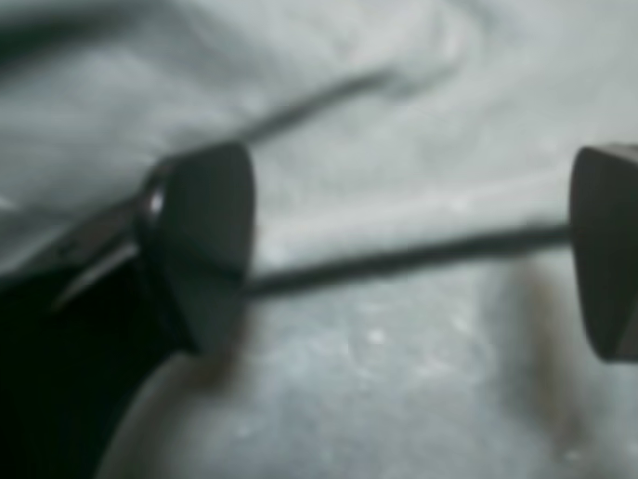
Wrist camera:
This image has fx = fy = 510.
[request] Which of these two is further from the camera: the spot at (98, 291), the spot at (457, 341)?
[reply] spot at (457, 341)
[request] closer to camera: the spot at (394, 206) or the spot at (107, 256)?
[reply] spot at (107, 256)
[request] How far back from the lens is the spot at (138, 429)? Give it in cm.
[reply] 14.4
